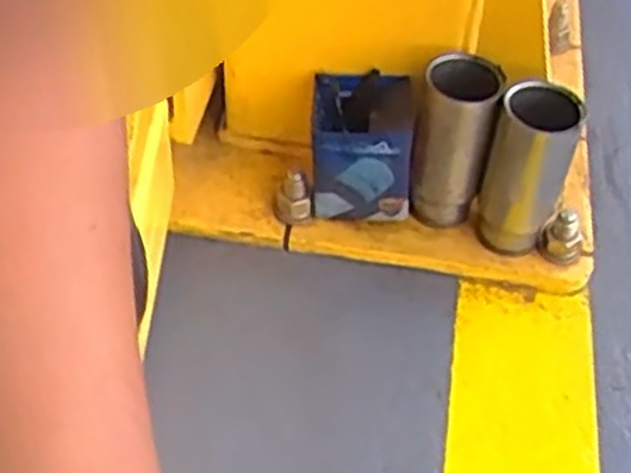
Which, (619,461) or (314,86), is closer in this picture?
(619,461)

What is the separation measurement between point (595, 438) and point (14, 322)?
453 millimetres

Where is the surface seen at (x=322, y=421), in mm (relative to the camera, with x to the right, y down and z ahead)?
(5, 125, 632)

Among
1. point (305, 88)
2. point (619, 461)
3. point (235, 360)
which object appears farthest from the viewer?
point (305, 88)

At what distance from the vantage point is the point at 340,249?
0.72 meters

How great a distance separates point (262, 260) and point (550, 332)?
0.22 m

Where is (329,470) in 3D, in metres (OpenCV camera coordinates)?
(0.009, 0.152, 0.608)

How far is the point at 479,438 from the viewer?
619mm

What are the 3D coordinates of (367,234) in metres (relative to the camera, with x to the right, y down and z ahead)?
(0.040, -0.002, 0.723)

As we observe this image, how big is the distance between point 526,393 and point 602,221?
7.97 inches

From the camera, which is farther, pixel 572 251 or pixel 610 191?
pixel 610 191

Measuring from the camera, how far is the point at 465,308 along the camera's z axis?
689 mm

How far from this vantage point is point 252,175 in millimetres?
754

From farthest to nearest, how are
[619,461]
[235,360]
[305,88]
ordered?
[305,88]
[235,360]
[619,461]

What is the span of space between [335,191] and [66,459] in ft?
1.49

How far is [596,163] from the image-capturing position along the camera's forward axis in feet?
2.65

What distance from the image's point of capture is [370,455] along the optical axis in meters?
0.61

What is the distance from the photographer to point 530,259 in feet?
2.30

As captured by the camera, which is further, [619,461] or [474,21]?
[474,21]

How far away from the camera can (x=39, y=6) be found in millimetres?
352

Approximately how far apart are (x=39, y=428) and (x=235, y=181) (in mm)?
495

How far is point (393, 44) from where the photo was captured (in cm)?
70.3

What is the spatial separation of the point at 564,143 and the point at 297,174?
20.0cm
